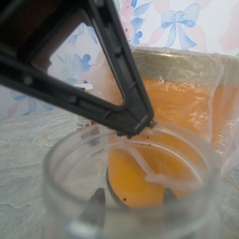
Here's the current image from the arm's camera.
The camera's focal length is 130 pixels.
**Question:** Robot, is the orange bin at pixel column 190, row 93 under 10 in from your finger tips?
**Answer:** yes

